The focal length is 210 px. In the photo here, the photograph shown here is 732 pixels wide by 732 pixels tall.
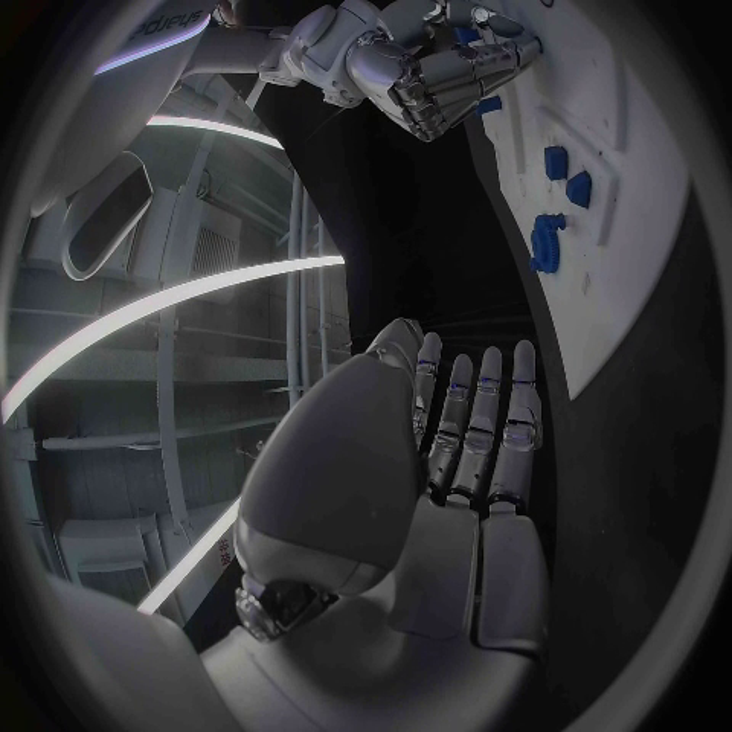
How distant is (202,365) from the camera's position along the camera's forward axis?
5.664 ft

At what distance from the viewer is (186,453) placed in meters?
1.70

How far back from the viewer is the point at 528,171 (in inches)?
5.99
